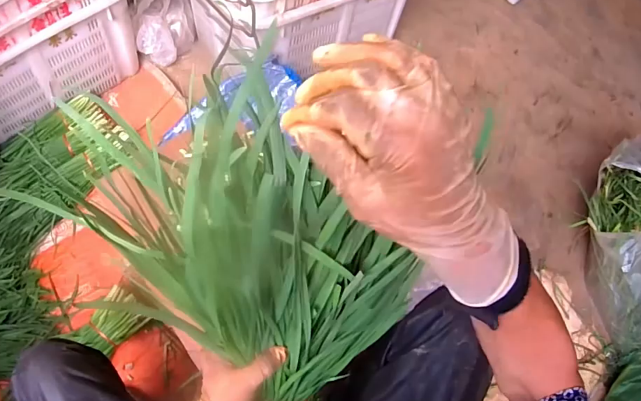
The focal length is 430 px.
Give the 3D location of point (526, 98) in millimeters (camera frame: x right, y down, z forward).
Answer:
(761, -327, 1400)

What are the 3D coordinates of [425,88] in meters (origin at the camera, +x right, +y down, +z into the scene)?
(0.062, -0.061, 0.237)

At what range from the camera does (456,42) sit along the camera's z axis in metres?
1.47

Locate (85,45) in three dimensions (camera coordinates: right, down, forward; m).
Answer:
(-0.629, -0.408, 0.977)

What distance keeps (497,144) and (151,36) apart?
111.9 centimetres

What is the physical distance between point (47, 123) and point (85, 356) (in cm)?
79.4

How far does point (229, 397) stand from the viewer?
407mm

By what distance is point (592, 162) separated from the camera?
4.517ft

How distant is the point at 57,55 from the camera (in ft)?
3.04

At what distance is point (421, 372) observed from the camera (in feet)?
1.81

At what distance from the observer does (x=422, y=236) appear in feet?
0.82

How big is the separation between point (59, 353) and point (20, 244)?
1.886ft

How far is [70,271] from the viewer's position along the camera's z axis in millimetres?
908

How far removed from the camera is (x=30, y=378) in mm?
423

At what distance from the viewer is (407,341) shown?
59.0cm
